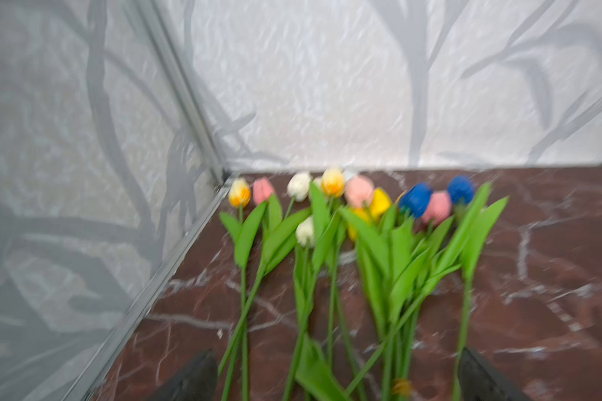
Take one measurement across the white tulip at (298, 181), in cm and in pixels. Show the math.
Actual size ≈ 4.1 cm
Opposite edges: (295, 199), (301, 172)
Size in the image = √((301 − 295)² + (199 − 172)²) = 28 px
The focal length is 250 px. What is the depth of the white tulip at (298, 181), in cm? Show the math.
Depth = focal length × actual size ÷ size in the image = 250 × 4.1 ÷ 28 = 36.6 cm
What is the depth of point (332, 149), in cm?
48.7
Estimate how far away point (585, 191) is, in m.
0.36
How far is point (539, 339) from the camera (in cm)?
23.0
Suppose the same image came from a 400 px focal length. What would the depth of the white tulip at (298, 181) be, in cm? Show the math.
Depth = focal length × actual size ÷ size in the image = 400 × 4.1 ÷ 28 = 58.6 cm
